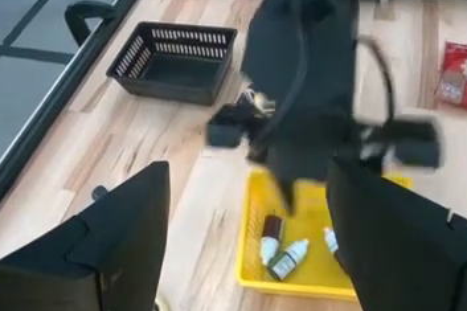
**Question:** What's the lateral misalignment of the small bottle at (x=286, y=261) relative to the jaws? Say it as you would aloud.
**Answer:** Fifty-seven millimetres right.

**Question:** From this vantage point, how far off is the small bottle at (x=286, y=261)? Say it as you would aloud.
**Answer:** Four hundred four millimetres.

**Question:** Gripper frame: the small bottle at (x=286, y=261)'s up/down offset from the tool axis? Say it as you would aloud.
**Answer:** Two hundred twenty-four millimetres down.

